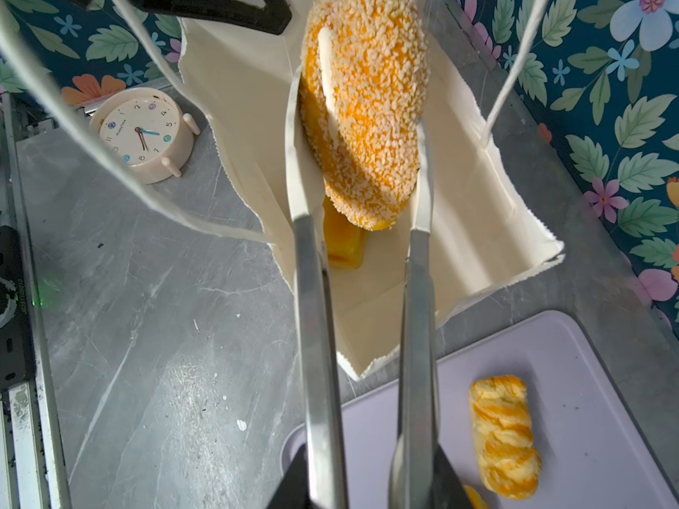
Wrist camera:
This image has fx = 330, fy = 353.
Q: Is it the braided roll at 504,441 or the cream alarm clock at 143,132 that's farther from the camera?
A: The cream alarm clock.
Q: Determine the physical width of the braided roll at 504,441. Give it in inches.
A: 2.3 inches.
Q: Find the depth of the oval seeded roll at 363,101. Give it in inches.
A: 4.6 inches.
